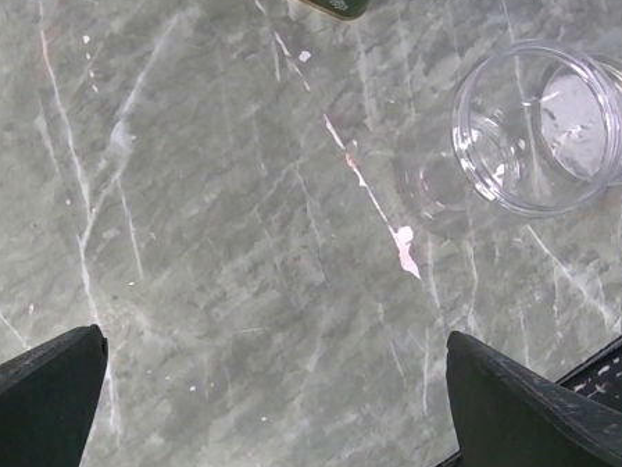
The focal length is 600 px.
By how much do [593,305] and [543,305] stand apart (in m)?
0.036

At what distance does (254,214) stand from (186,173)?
4.6 centimetres

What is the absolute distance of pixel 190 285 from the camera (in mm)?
342

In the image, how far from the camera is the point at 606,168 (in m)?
0.402

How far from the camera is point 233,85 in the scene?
1.190 feet

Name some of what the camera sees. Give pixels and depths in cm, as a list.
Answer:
- jar [553,129]: 39.8 cm

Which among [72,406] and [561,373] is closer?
[72,406]

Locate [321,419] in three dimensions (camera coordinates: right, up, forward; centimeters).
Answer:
(0.6, -10.9, 34.6)

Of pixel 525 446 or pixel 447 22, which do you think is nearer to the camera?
pixel 525 446

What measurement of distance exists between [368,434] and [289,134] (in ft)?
0.608

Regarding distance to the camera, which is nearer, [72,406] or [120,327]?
[72,406]

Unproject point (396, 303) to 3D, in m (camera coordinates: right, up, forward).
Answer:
(0.052, -0.043, 0.364)

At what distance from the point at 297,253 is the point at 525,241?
5.82 inches

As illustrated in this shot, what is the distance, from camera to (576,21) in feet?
1.358

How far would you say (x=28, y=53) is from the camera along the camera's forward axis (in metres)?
0.342

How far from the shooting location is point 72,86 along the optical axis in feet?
1.130

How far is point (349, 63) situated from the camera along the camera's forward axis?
1.242ft

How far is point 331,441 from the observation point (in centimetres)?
34.5
